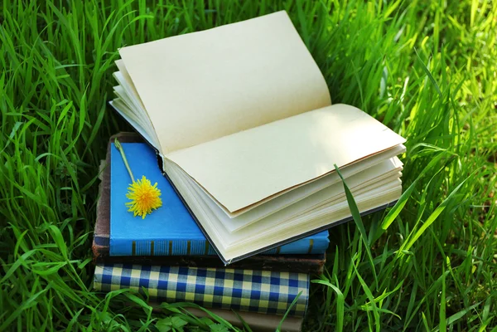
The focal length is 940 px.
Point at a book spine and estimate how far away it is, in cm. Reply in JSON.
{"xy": [218, 263], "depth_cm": 87.4}
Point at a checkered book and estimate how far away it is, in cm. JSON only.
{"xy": [209, 287], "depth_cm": 86.9}
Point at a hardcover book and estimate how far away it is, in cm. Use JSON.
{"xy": [255, 134], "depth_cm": 91.7}
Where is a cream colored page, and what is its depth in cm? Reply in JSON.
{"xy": [282, 153], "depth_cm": 88.5}
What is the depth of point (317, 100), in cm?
98.2
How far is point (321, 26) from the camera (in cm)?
107.6
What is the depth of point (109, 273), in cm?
85.9
